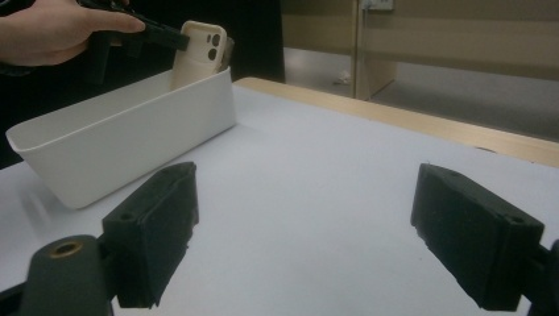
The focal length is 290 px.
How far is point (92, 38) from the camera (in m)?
0.363
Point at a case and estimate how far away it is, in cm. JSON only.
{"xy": [198, 53], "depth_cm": 43.8}
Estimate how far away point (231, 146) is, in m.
0.423
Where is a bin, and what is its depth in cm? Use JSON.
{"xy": [132, 144], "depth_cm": 35.4}
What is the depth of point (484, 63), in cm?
137.5
